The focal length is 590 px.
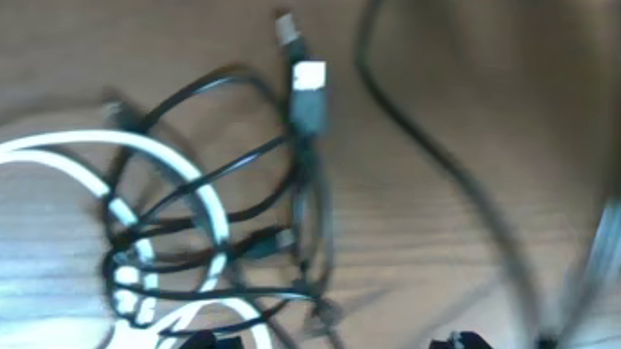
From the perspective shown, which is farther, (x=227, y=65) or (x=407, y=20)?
(x=407, y=20)

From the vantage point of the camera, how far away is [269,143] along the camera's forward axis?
0.286m

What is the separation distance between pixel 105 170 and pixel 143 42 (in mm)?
56

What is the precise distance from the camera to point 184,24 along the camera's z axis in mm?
259

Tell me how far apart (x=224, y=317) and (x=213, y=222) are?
0.047 metres

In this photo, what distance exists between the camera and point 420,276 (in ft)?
1.129

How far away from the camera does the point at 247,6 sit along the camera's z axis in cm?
27.3

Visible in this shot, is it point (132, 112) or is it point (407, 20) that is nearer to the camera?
point (132, 112)

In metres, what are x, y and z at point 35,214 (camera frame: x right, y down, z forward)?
(-0.109, 0.016, 0.237)

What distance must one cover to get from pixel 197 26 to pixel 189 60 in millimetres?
16

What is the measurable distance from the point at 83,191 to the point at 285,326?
121mm

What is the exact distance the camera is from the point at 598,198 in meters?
0.428

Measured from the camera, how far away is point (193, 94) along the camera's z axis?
265 mm

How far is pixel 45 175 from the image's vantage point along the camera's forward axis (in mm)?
237

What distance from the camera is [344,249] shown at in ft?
1.033

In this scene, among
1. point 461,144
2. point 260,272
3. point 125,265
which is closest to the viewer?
point 125,265

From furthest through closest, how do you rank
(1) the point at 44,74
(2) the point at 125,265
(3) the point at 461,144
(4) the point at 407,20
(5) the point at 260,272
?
(3) the point at 461,144
(4) the point at 407,20
(5) the point at 260,272
(2) the point at 125,265
(1) the point at 44,74

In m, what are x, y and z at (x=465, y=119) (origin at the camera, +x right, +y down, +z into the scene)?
(0.094, -0.033, 0.351)

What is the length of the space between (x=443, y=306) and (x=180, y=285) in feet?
0.548

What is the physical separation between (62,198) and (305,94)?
0.397 ft

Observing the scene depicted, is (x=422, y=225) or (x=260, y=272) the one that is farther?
(x=422, y=225)

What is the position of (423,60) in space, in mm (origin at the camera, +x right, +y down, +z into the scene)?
(65, -65, 330)

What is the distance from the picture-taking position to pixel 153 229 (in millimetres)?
262
